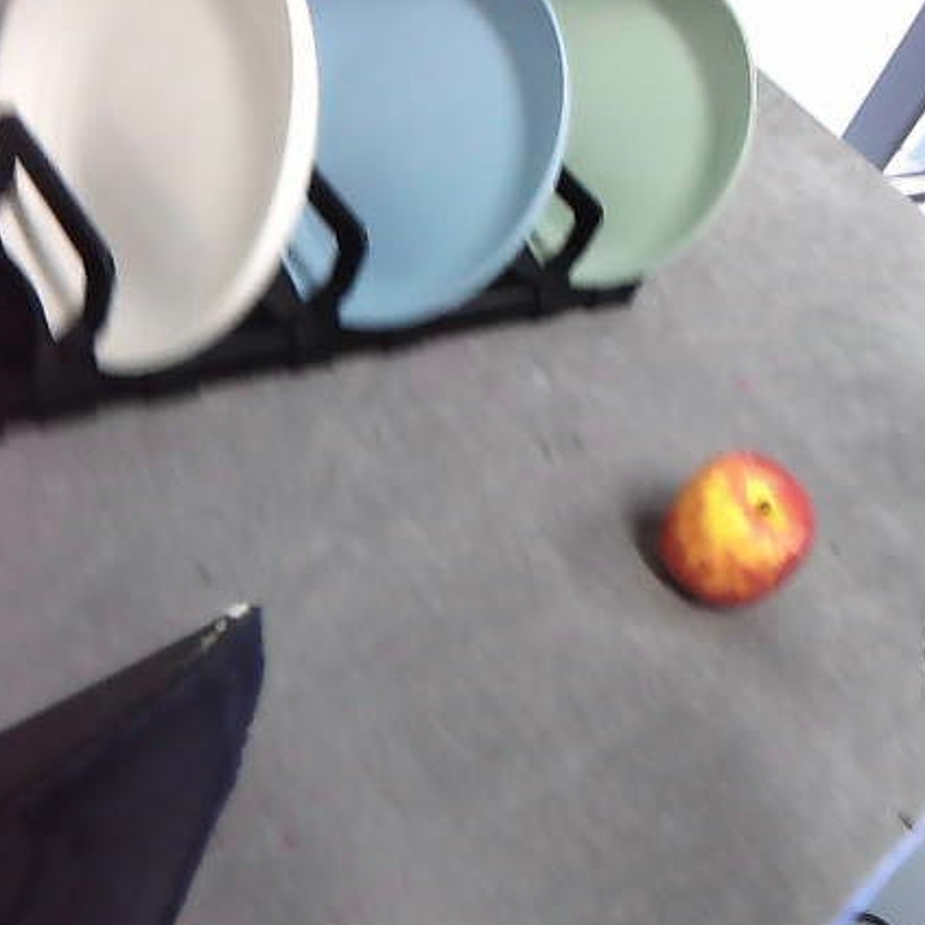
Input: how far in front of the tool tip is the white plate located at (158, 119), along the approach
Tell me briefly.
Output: Roughly 35.0 cm ahead of the tips.
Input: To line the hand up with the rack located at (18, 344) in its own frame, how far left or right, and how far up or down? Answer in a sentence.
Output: It's 24.1 cm left and 3.8 cm down.
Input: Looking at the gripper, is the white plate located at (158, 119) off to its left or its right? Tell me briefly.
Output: My answer: left.
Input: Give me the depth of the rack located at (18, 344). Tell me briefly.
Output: Somewhere near 41.2 cm.
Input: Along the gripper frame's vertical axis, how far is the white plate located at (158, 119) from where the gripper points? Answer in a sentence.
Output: It's 4.8 cm up in the gripper's frame.
